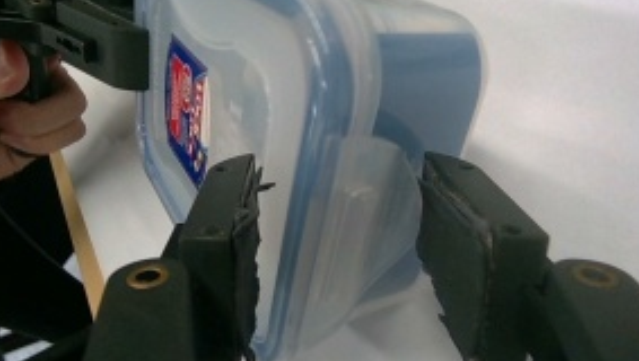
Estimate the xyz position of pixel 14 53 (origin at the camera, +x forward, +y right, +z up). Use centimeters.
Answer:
(19.9, -12.9, 5.4)

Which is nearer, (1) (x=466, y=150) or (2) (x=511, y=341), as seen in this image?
(2) (x=511, y=341)

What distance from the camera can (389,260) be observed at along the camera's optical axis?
0.106 meters

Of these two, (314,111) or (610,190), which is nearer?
(314,111)

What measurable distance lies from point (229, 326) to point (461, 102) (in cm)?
6.2

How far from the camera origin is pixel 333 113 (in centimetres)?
7.7

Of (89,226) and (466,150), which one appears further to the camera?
(89,226)

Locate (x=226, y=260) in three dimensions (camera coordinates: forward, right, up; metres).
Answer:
(0.069, -0.013, -0.011)

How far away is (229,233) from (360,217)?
29 mm

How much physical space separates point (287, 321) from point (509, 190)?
0.079 meters

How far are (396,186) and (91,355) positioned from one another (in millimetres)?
60

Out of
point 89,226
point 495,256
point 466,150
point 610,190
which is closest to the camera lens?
point 495,256

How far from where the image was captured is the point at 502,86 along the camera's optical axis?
6.14 inches

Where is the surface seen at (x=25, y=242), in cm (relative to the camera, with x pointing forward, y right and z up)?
(42.3, -26.0, -5.5)

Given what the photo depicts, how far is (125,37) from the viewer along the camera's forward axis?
0.539ft

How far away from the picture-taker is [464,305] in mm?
80

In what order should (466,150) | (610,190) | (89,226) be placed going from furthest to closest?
(89,226), (466,150), (610,190)

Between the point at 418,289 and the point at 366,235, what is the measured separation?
0.057 m

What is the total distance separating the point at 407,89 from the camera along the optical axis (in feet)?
0.299

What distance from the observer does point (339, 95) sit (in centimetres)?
7.6

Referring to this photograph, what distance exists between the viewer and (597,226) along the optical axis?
123 millimetres

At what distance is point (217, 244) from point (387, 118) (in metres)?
0.041

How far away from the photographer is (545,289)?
0.231ft
